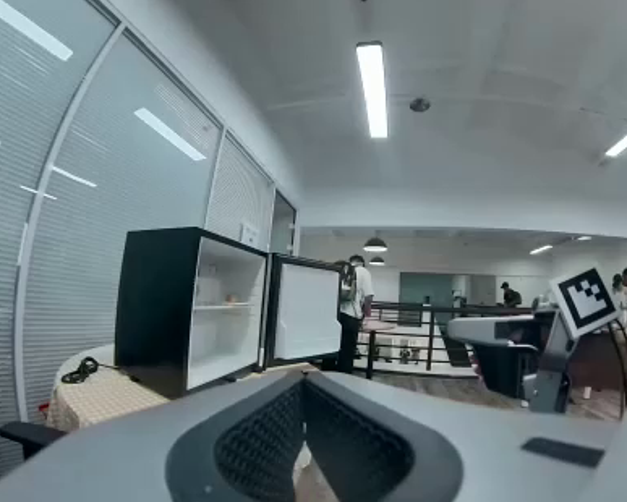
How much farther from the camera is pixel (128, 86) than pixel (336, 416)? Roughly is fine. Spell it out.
Ninety-one centimetres.

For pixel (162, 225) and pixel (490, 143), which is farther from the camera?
Pixel (490, 143).

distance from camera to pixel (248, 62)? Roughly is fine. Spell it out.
One hundred ninety-three centimetres.

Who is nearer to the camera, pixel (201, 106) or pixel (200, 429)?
Pixel (200, 429).

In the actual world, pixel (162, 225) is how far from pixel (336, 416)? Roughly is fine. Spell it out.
One hundred sixty centimetres.

